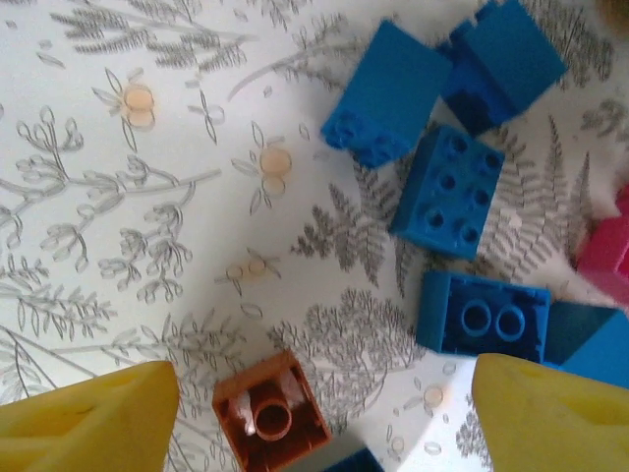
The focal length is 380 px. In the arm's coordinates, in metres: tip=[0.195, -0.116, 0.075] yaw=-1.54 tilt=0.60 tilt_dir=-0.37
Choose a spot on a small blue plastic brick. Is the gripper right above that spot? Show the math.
Small blue plastic brick: pixel (378, 120)
Where the gripper would land: (284, 336)
Offset right in the image ≈ 0.028 m
Offset up in the image ≈ 0.078 m
Image right, in the arm's axes = (cos(yaw), sin(yaw)) = (cos(-1.54), sin(-1.54)) = (0.031, -1.000)
Image up, in the arm's axes = (-sin(yaw), cos(yaw)) = (1.000, 0.031)
Move = offset right × image right + offset up × image up = 0.028 × (0.031, -1.000) + 0.078 × (1.000, 0.031) = (0.079, -0.026) m
Goal = tip + move = (0.195, -0.116) + (0.079, -0.026) = (0.274, -0.142) m
Length of the move = √(0.079² + (-0.026)²) = 0.083 m
Lined up (within 0.02 m)? 0.083 ≥ 0.02, so no
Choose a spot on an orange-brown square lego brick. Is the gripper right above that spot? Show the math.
Orange-brown square lego brick: pixel (289, 425)
Where the gripper would land: (284, 336)
Offset right in the image ≈ -0.003 m
Offset up in the image ≈ -0.026 m
Image right, in the arm's axes = (cos(yaw), sin(yaw)) = (cos(-1.54), sin(-1.54)) = (0.031, -1.000)
Image up, in the arm's axes = (-sin(yaw), cos(yaw)) = (1.000, 0.031)
Move = offset right × image right + offset up × image up = -0.003 × (0.031, -1.000) + (-0.026) × (1.000, 0.031) = (-0.026, 0.002) m
Goal = tip + move = (0.195, -0.116) + (-0.026, 0.002) = (0.169, -0.114) m
Length of the move = √((-0.026)² + 0.002²) = 0.026 m
Lined up (within 0.02 m)? 0.026 ≥ 0.02, so no
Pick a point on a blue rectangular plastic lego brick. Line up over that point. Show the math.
Blue rectangular plastic lego brick: pixel (473, 315)
Where the gripper would land: (284, 336)
Offset right in the image ≈ 0.073 m
Offset up in the image ≈ 0.007 m
Image right, in the arm's axes = (cos(yaw), sin(yaw)) = (cos(-1.54), sin(-1.54)) = (0.031, -1.000)
Image up, in the arm's axes = (-sin(yaw), cos(yaw)) = (1.000, 0.031)
Move = offset right × image right + offset up × image up = 0.073 × (0.031, -1.000) + 0.007 × (1.000, 0.031) = (0.009, -0.073) m
Goal = tip + move = (0.195, -0.116) + (0.009, -0.073) = (0.204, -0.189) m
Length of the move = √(0.009² + (-0.073)²) = 0.074 m
Lined up already (within 0.02 m)? 0.074 ≥ 0.02, so no
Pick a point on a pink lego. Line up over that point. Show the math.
Pink lego: pixel (603, 261)
Where the gripper would land: (284, 336)
Offset right in the image ≈ 0.143 m
Offset up in the image ≈ 0.028 m
Image right, in the arm's axes = (cos(yaw), sin(yaw)) = (cos(-1.54), sin(-1.54)) = (0.031, -1.000)
Image up, in the arm's axes = (-sin(yaw), cos(yaw)) = (1.000, 0.031)
Move = offset right × image right + offset up × image up = 0.143 × (0.031, -1.000) + 0.028 × (1.000, 0.031) = (0.032, -0.142) m
Goal = tip + move = (0.195, -0.116) + (0.032, -0.142) = (0.227, -0.258) m
Length of the move = √(0.032² + (-0.142)²) = 0.146 m
Lined up already (within 0.02 m)? 0.146 ≥ 0.02, so no
